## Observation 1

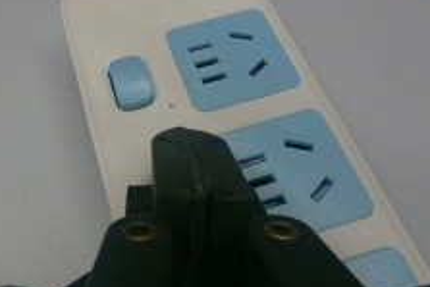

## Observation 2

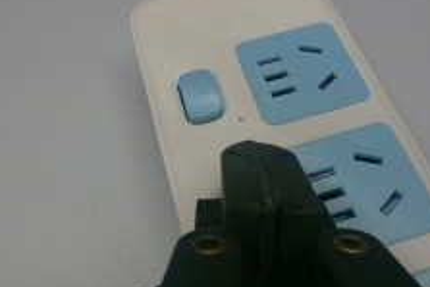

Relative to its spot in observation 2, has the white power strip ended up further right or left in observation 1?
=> Left.
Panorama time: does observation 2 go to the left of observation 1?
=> Yes.
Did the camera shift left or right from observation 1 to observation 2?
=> Left.
